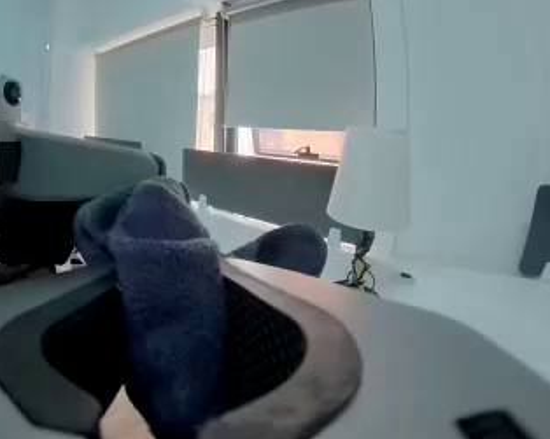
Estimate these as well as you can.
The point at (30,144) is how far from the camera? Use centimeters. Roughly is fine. It's about 8 cm away.
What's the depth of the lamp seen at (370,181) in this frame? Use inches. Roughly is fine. The lamp seen at (370,181) sits about 19 in away.
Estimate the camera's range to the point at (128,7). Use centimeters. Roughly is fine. That's 109 cm.
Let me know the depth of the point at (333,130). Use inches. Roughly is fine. Roughly 41 in from the viewpoint.
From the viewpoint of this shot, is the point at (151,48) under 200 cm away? yes
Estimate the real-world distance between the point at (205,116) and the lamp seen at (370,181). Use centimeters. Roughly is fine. ~112 cm
